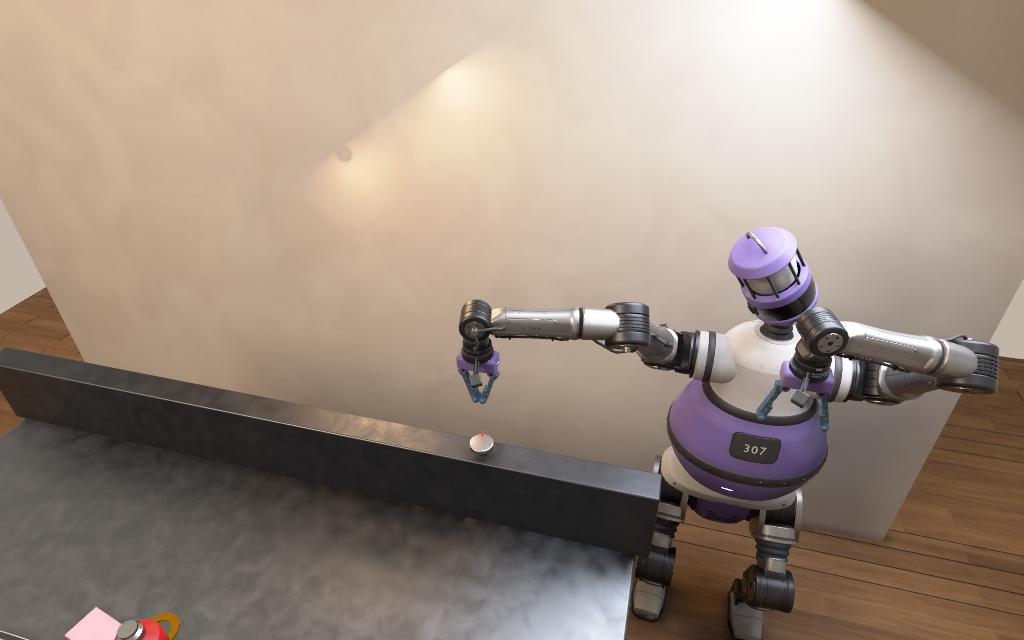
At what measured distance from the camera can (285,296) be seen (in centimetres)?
255.6

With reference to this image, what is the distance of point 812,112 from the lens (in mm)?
1656

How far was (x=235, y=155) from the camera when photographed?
2230 mm

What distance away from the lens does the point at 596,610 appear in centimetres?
140.3

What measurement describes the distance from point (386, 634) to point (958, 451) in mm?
2739

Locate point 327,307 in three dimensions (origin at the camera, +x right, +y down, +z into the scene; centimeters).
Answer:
(-75.4, -5.1, 252.8)

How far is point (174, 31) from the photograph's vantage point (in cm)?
202.1

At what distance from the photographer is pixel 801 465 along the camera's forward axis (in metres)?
1.57

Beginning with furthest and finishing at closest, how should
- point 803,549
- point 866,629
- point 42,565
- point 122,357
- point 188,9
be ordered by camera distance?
point 122,357, point 803,549, point 866,629, point 188,9, point 42,565

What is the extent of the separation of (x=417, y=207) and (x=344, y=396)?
108.0 cm

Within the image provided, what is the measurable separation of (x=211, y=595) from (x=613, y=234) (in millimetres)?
1493

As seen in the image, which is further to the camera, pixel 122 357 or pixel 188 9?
pixel 122 357

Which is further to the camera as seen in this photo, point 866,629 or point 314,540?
point 866,629

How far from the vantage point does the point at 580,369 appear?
7.732 feet

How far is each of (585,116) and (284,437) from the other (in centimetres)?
123.6

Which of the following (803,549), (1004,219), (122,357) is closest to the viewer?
(1004,219)

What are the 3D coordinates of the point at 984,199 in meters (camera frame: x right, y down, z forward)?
(1.270, -0.324, 1.663)

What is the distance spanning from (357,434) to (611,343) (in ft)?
2.30

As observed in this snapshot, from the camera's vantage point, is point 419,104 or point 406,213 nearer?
point 419,104

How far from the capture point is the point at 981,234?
5.621 ft

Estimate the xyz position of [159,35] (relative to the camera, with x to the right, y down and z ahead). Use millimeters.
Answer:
(-1165, -940, 2044)

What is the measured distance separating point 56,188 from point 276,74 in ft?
4.18

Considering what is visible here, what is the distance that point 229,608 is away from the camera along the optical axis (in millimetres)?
1415
